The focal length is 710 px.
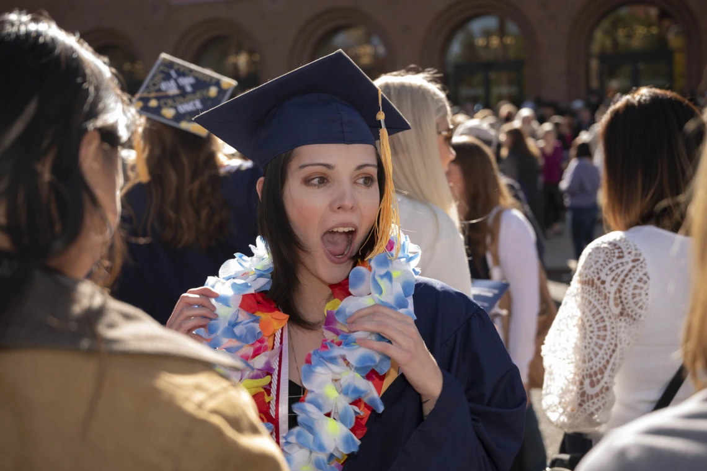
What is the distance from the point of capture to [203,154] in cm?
346

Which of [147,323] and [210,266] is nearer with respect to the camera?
[147,323]

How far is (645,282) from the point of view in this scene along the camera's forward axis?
2250 millimetres

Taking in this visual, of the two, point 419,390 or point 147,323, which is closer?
point 147,323

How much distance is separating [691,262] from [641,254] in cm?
131

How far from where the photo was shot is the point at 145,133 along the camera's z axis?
11.4ft

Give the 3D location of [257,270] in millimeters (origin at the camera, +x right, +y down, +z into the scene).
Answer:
(-297, 109, 2197)

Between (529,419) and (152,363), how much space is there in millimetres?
2544

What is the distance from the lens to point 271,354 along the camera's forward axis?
2045mm

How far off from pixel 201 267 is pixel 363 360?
5.51ft

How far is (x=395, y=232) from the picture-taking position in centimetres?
204

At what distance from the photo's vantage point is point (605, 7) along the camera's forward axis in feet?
66.2

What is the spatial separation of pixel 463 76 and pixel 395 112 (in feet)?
69.7

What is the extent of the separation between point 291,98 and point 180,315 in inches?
27.6

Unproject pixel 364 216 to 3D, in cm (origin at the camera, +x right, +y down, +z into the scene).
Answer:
(3, -5, 201)

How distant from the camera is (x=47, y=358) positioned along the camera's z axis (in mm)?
966

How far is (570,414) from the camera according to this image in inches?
94.3

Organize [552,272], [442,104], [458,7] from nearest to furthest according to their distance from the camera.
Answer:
[442,104], [552,272], [458,7]

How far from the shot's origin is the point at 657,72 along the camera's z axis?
67.8 ft

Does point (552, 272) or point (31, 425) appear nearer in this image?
point (31, 425)

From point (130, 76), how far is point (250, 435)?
26.3 m

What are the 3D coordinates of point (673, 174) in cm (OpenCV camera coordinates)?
(108, -21, 240)

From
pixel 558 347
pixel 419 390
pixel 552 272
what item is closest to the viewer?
pixel 419 390
